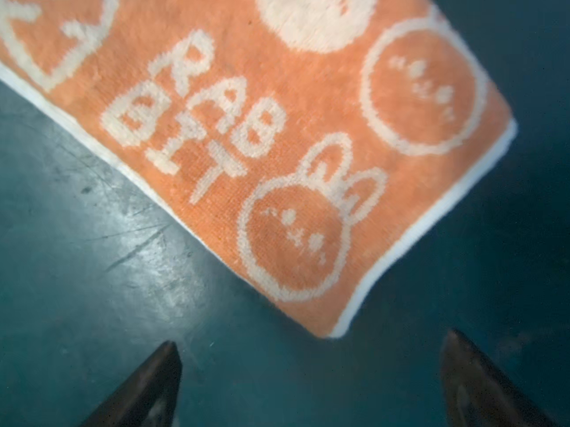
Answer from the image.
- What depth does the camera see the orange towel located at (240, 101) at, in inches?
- ~4.7 inches.
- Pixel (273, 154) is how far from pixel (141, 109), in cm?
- ~5.4 centimeters.
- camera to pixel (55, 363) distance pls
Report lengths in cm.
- ~15.0 centimeters.
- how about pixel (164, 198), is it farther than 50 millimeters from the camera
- Yes.
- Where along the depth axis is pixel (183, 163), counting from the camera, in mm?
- ~123 millimeters.
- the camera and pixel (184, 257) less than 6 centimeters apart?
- No.
